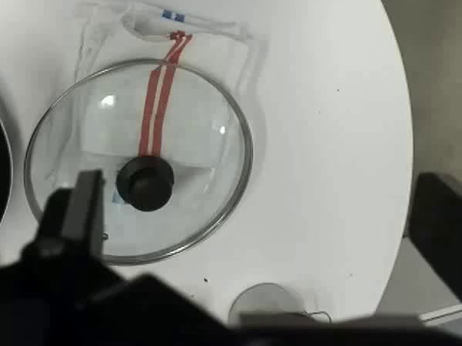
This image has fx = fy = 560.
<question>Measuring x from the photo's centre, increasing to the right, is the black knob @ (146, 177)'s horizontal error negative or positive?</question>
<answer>negative</answer>
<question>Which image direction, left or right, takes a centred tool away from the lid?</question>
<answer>right</answer>
